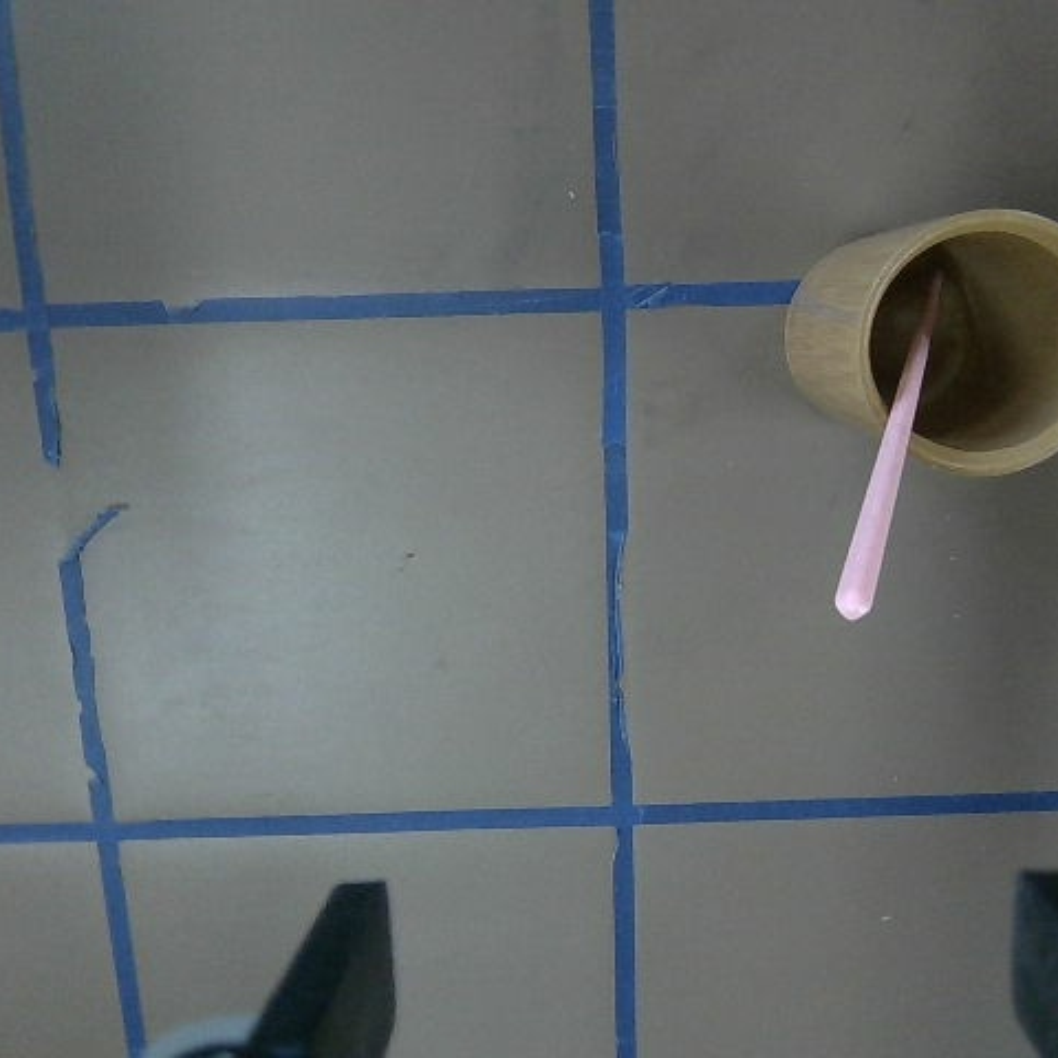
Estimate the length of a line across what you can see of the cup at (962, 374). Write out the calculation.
True size ≈ 8.0 cm
Edges: (925, 224), (988, 474)
Size in the image = √((988 − 925)² + (474 − 224)²) = 258 px
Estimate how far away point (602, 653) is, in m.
0.47
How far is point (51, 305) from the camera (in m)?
0.43
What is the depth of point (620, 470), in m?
0.45
